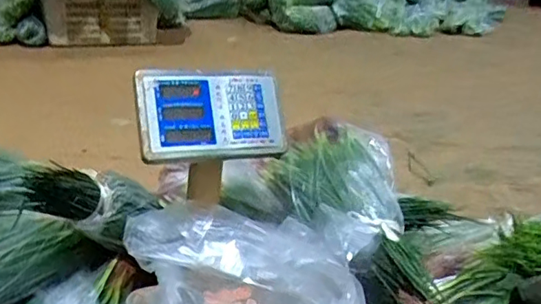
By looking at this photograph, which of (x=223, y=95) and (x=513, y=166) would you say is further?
(x=513, y=166)

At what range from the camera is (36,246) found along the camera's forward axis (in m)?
1.024

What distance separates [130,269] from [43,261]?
160 mm

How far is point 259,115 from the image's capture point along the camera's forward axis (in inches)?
36.50

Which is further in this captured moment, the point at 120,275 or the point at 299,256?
the point at 120,275

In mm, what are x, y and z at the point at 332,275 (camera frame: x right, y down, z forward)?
(89, 177, 789)

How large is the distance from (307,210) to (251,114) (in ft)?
0.739

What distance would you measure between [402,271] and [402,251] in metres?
0.032

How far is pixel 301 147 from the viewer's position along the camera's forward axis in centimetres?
117.3

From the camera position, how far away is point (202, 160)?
91.6 cm

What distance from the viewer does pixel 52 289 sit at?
98.1cm

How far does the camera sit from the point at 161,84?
86.8 cm

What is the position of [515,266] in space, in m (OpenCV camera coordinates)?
(0.350, 0.164, 0.785)

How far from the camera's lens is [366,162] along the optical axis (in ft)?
3.424

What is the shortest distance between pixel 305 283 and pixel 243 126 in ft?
0.890

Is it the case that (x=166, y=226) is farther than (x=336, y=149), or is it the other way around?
(x=336, y=149)

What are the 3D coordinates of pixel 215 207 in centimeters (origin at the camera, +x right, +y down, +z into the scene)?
(-9.1, 9.2, 91.7)

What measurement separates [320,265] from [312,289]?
1.52 inches

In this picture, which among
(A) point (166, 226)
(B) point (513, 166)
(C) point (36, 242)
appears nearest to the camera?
(A) point (166, 226)

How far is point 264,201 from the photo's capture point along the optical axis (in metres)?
1.094

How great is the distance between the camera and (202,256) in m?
0.855

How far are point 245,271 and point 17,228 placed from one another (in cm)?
48.4

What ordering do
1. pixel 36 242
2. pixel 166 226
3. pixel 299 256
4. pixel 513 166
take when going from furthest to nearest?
pixel 513 166 > pixel 36 242 > pixel 166 226 > pixel 299 256
